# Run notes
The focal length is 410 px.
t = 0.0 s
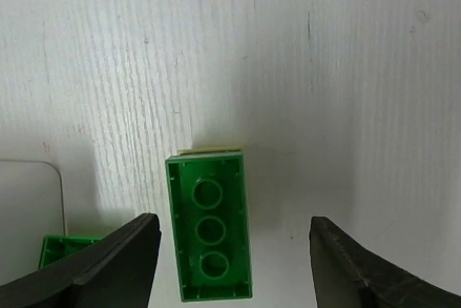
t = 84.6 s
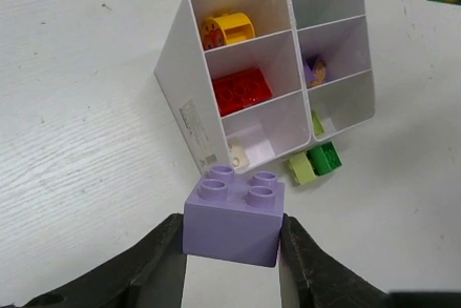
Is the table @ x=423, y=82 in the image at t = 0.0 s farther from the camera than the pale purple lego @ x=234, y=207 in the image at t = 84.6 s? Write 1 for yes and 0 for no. 1
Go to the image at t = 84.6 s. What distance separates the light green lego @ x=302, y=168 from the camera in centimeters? 44.7cm
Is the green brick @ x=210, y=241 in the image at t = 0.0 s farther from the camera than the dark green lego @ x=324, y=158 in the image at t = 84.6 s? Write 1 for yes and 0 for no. 0
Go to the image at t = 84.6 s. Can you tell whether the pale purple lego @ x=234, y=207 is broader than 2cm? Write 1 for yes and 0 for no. 1
